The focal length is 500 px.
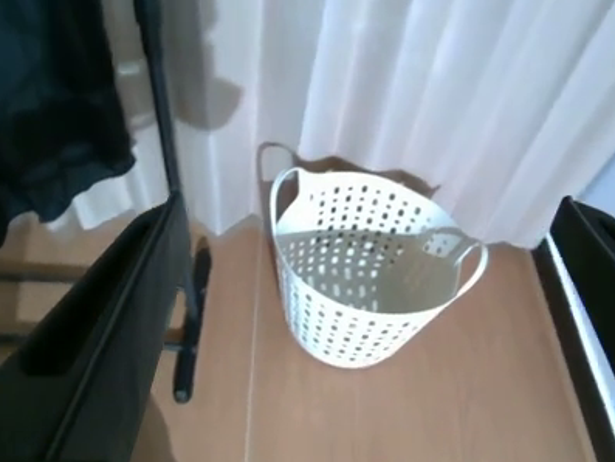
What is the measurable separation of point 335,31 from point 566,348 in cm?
98.8

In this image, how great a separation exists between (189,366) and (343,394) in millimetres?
355

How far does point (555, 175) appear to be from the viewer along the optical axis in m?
1.22

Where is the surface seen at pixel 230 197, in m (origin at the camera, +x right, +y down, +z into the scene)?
(-0.197, -0.085, 1.287)

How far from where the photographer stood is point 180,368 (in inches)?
44.37

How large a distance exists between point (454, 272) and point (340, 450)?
46.3 cm

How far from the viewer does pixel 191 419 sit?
3.540 feet

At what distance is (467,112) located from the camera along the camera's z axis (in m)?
1.06

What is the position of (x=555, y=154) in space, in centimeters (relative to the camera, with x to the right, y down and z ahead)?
(59.1, -18.4, 116.0)

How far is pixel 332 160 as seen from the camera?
1204 mm

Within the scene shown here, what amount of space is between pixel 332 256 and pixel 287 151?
1.066 ft

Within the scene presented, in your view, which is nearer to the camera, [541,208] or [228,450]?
[228,450]

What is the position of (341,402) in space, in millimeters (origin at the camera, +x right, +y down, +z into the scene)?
(78, 393, 1134)

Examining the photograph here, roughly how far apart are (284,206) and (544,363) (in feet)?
2.58

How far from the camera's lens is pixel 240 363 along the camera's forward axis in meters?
1.17

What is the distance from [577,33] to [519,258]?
2.411 feet

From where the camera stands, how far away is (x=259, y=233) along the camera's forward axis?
55.78 inches

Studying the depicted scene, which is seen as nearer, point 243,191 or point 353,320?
point 353,320

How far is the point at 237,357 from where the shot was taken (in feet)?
3.86

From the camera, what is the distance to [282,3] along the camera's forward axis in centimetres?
89.6
